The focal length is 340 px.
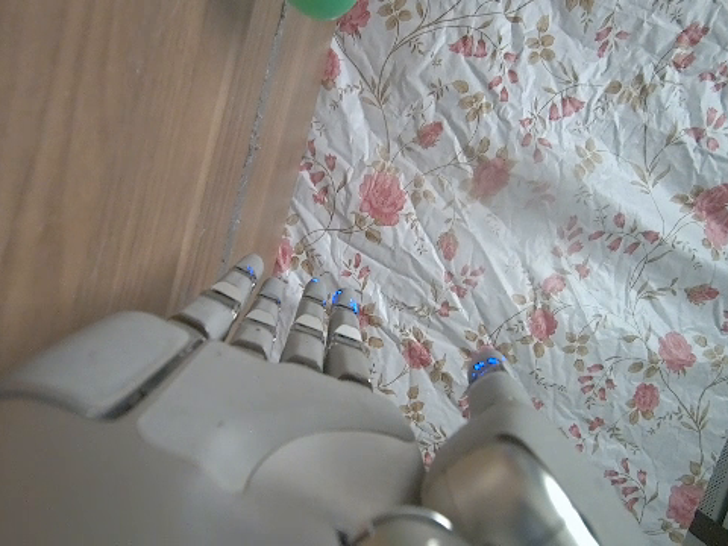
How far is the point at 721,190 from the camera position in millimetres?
589

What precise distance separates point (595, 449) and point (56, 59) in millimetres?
790

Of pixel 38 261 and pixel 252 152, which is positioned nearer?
pixel 38 261

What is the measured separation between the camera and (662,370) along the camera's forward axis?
1.993 ft

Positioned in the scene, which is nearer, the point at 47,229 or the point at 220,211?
the point at 47,229

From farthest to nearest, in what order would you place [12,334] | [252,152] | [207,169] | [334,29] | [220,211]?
1. [334,29]
2. [252,152]
3. [220,211]
4. [207,169]
5. [12,334]

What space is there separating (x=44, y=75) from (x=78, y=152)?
0.078 feet

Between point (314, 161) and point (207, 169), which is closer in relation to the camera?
point (207, 169)

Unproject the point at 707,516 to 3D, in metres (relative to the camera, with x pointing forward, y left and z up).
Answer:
(1.178, -1.089, -0.722)

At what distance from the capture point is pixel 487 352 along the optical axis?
58.3 cm

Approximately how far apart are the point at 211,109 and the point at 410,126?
1.351 feet

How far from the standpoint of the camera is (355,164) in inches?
21.74

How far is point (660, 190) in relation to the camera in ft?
1.928

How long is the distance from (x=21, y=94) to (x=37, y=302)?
0.203 ft

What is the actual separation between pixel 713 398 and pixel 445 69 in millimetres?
668

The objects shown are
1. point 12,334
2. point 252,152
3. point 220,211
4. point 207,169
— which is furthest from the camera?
point 252,152

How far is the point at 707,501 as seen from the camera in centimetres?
117.9

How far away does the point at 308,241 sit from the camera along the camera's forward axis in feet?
1.814

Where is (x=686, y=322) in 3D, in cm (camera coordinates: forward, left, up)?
(61.1, -52.5, -7.6)

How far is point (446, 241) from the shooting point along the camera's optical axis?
0.569 metres

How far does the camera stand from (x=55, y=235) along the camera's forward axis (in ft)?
0.355

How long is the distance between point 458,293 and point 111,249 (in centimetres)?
50.8

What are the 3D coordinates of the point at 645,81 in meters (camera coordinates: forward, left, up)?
(0.562, -0.417, 0.264)
